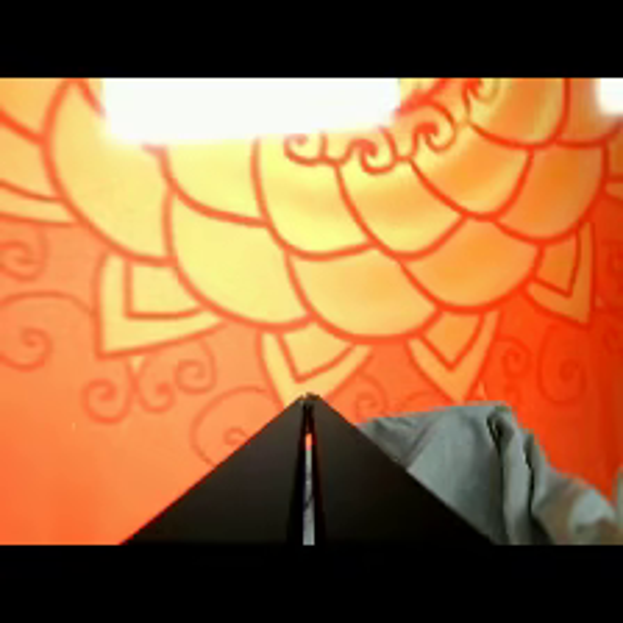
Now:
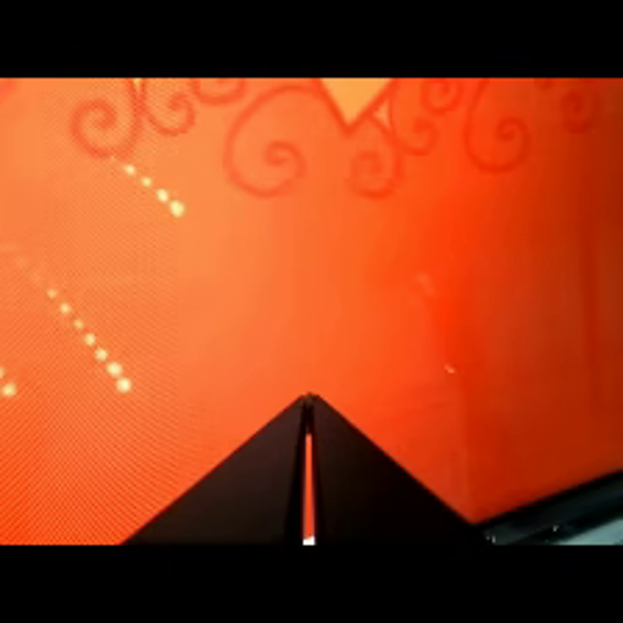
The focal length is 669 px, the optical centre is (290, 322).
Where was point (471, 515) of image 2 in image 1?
out of view
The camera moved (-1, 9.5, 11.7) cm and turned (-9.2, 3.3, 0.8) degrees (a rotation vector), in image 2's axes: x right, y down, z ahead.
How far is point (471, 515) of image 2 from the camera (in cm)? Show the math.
Same point in image 1: out of view, so can't triangulate
Depth by eye ≈ 34.8 cm
